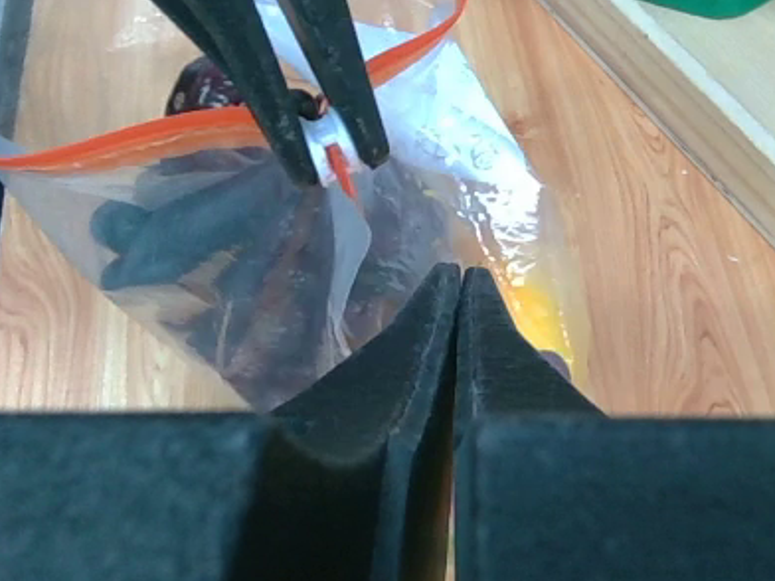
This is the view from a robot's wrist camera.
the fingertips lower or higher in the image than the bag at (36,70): lower
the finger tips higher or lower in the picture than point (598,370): higher
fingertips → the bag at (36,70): 40.1 cm
